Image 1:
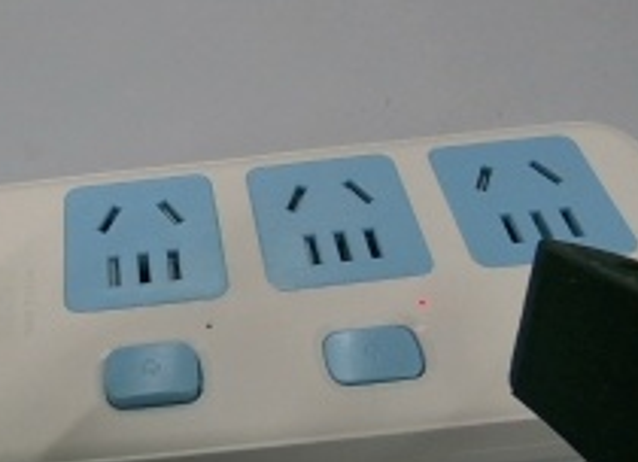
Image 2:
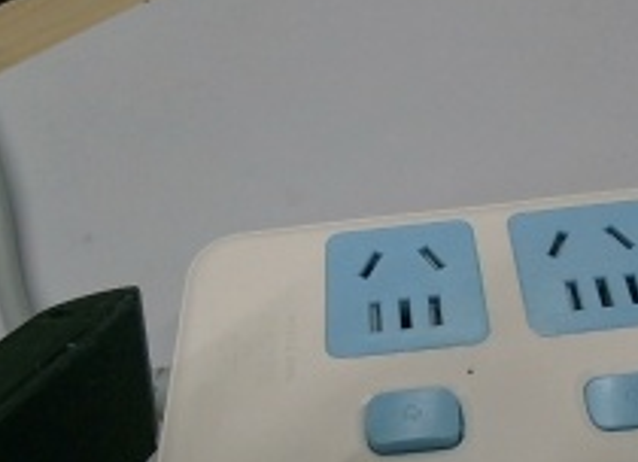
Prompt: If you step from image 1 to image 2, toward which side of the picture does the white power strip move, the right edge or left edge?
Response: Right edge

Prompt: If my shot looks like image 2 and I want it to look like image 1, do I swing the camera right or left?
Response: Right

